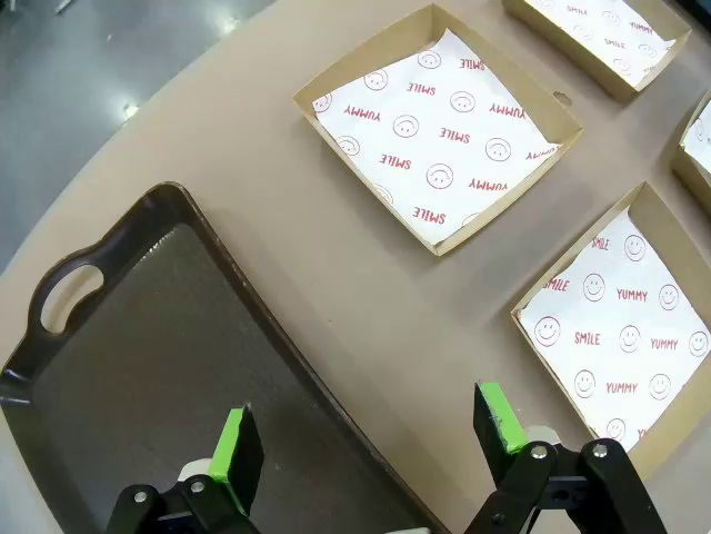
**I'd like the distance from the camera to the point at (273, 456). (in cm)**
I'd estimate 23.6 centimetres.

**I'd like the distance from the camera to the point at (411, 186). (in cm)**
I'd estimate 25.4 centimetres.

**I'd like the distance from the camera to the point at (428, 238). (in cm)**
I'd estimate 24.6 centimetres.

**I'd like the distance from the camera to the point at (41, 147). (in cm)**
I'd estimate 132.7 centimetres.

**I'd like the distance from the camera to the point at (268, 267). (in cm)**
I'd estimate 26.1 centimetres.

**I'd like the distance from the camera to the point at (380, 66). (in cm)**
I'd estimate 26.8 centimetres.

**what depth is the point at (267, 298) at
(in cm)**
25.8 centimetres.

